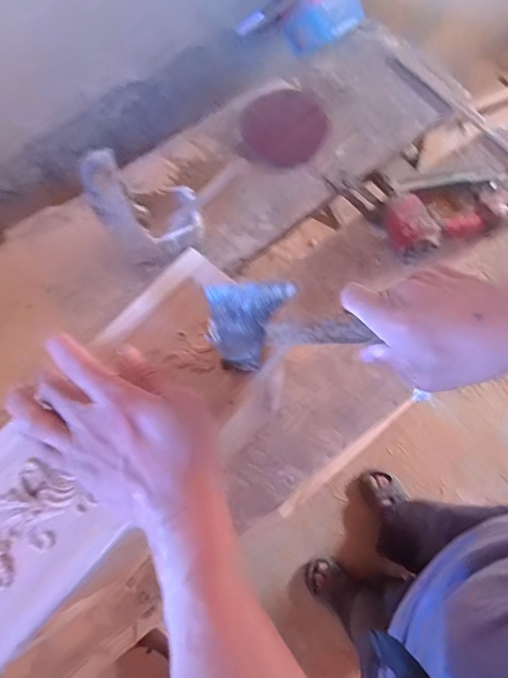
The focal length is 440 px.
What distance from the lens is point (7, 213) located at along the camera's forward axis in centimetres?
92.4

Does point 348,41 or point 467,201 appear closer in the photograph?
point 467,201

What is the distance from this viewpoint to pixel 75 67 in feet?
2.62

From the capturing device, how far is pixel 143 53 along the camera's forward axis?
0.85 m

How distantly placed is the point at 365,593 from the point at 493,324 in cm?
76.9

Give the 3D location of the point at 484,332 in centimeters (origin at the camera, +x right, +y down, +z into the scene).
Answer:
(15.3, -0.4, 29.0)

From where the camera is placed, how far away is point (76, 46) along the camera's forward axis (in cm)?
77.8

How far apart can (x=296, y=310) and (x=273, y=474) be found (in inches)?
10.73

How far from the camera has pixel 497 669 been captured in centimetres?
27.1

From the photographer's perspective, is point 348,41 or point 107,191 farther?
point 348,41

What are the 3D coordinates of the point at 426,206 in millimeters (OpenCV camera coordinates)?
(297, -227, 757)

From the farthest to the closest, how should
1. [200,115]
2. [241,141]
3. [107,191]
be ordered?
[200,115] → [241,141] → [107,191]

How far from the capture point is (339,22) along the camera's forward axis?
2.884ft

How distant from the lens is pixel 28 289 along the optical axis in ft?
2.54

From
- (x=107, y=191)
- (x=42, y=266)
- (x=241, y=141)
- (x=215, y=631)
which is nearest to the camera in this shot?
(x=215, y=631)

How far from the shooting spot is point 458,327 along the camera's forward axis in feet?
0.96

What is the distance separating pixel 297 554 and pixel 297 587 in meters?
0.09

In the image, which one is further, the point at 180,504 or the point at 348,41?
the point at 348,41

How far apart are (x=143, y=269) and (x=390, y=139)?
21.26 inches

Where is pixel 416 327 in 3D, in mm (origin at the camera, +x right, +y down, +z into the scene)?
(111, -8, 301)

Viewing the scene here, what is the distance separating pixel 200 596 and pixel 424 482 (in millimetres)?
1229

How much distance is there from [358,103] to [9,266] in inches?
29.03

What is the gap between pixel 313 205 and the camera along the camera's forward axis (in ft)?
2.67
